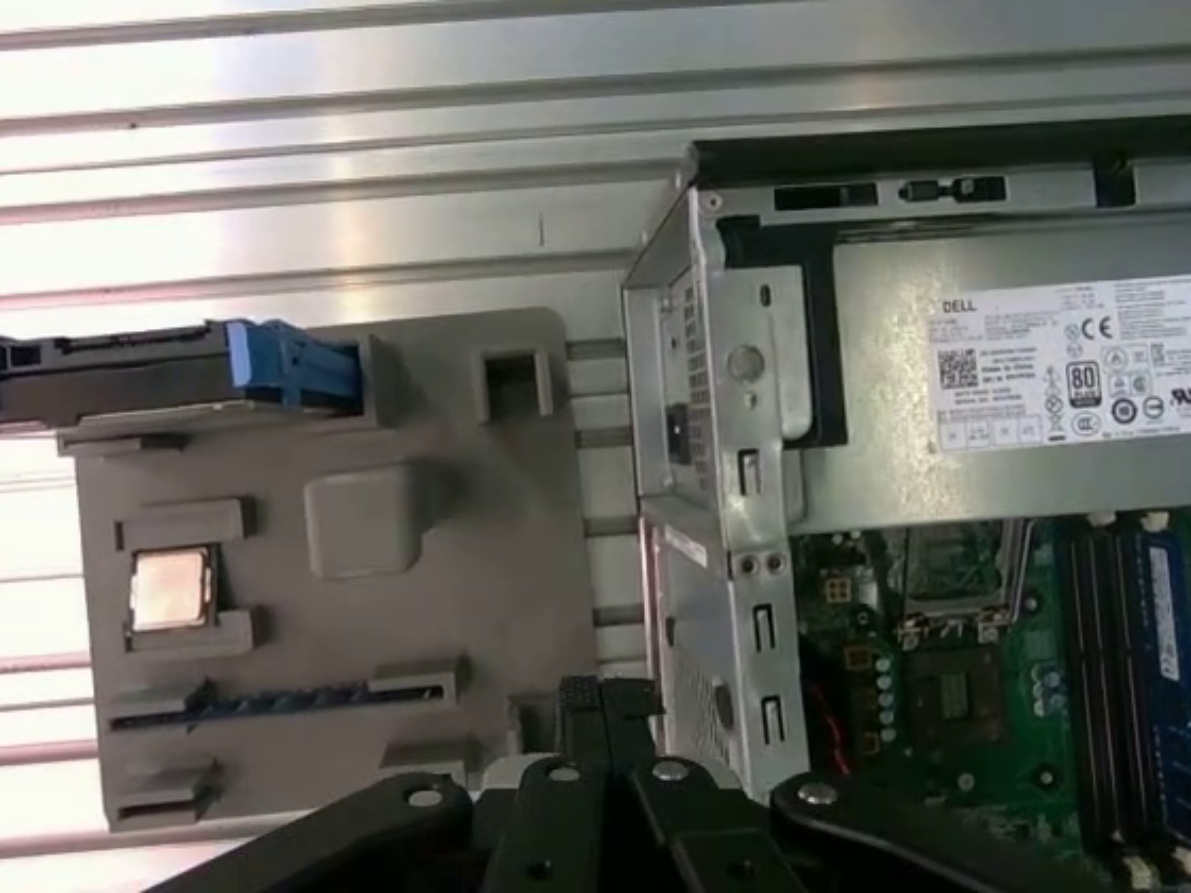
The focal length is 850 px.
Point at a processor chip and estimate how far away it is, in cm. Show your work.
Position in the image: (173, 579)
Endpoints: (130, 588), (209, 588)
Span in pixels = 209 − 130 = 79 px
Physical span ≈ 3.4 cm
Distance from the camera = focal length × physical span / span in pixels = 850 × 3.4 / 79 = 36.6 cm
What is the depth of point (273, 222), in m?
0.381
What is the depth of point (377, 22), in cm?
38.6
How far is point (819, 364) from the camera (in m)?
0.211
